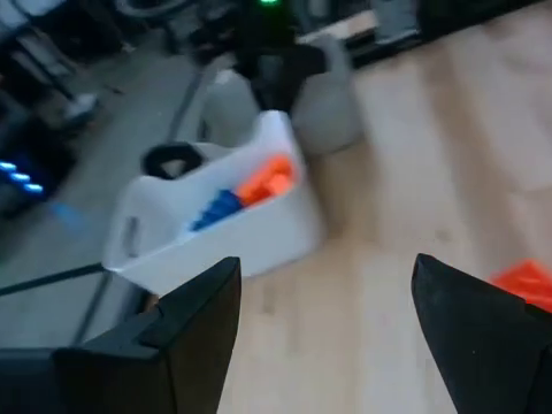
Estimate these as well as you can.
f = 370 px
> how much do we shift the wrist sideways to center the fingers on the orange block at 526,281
right 0.136 m
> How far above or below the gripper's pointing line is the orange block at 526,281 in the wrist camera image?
down 0.065 m
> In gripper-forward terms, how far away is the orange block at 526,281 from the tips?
about 0.106 m
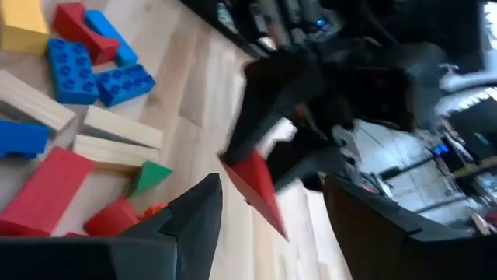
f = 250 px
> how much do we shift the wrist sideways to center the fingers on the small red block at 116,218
left 0.121 m
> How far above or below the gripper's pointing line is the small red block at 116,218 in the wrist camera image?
down 0.074 m
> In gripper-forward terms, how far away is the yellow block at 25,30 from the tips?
about 0.146 m
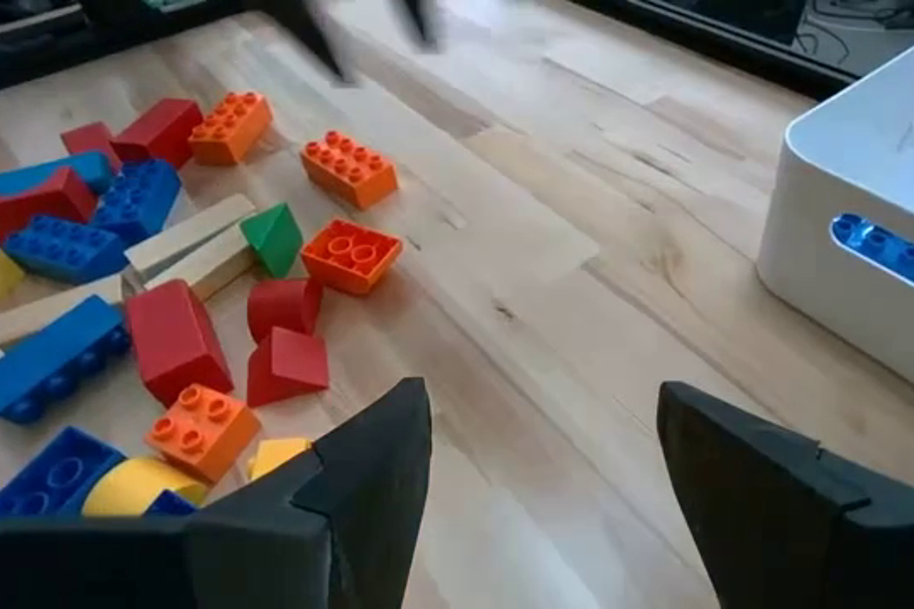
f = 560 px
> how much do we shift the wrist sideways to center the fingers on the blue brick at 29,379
left 0.224 m
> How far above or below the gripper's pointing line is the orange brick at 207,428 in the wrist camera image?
down 0.075 m
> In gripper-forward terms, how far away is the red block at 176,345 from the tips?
about 0.134 m
